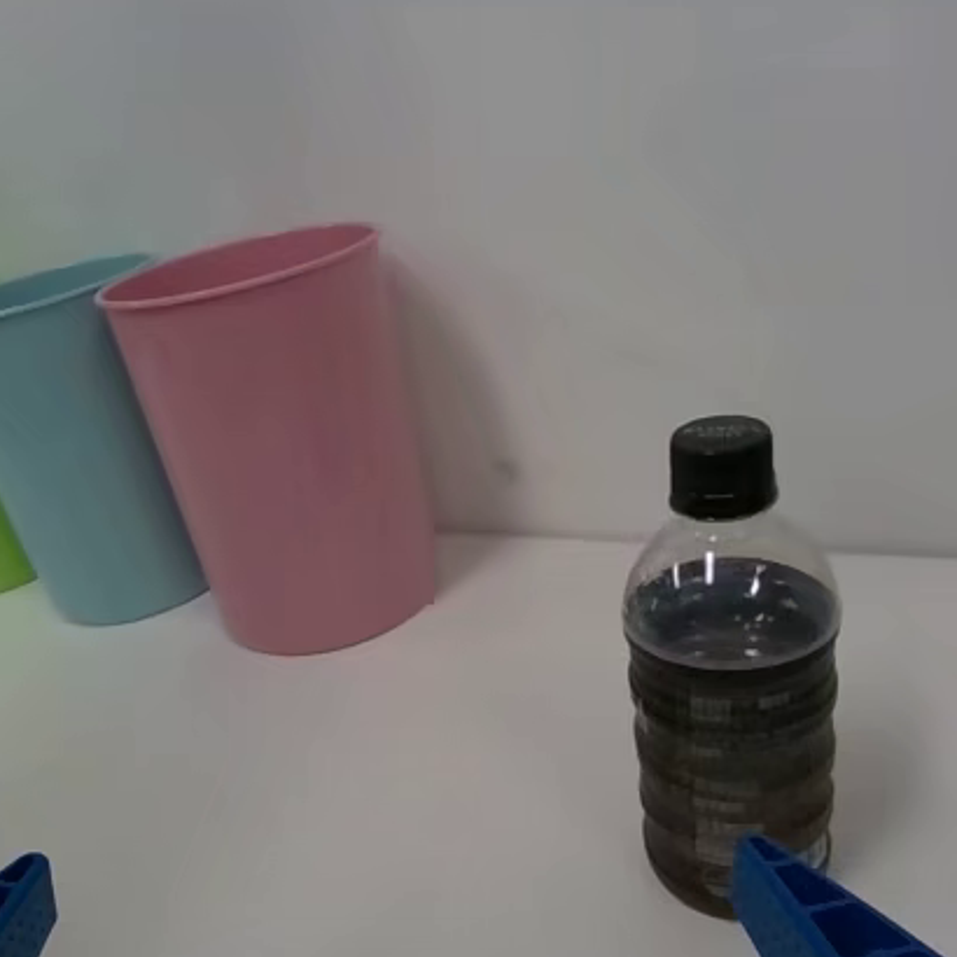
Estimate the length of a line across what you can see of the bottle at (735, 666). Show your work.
Actual span: about 6.4 cm
Opposite edges: (630, 676), (834, 657)
Span in the image = sqrt((834 - 630)^2 + (676 - 657)^2) = 205 px
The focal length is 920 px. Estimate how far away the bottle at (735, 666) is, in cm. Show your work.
Distance from the camera = focal length * actual span / span in the image = 920 * 6.4 / 205 = 28.7 cm
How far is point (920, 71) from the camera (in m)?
0.406
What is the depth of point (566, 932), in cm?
35.2
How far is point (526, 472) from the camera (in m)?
0.616
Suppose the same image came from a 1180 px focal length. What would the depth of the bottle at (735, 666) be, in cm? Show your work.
Distance from the camera = focal length * actual span / span in the image = 1180 * 6.4 / 205 = 36.8 cm
